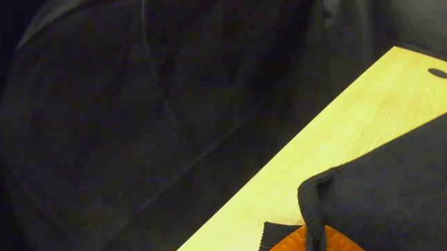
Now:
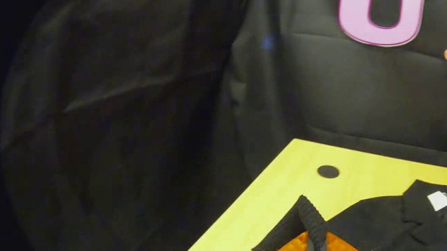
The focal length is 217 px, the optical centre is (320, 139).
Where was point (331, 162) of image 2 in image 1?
[438, 67]
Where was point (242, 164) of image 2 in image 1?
[327, 80]
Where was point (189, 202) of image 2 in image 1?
[276, 107]
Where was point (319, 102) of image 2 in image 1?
[416, 24]
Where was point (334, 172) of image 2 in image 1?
[444, 74]
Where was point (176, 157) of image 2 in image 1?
[274, 53]
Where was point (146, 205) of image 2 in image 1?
[236, 98]
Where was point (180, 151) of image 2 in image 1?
[278, 48]
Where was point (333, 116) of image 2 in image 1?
[428, 39]
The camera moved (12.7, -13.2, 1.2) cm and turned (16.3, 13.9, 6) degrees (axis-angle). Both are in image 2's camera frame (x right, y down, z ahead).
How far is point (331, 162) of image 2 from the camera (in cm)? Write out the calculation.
In image 1: (438, 67)
Lens distortion: too large to triangulate
Depth by eye ≈ 50.1 cm
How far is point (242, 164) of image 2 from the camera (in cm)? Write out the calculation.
In image 1: (327, 80)
Lens distortion: too large to triangulate
Depth by eye ≈ 85.8 cm
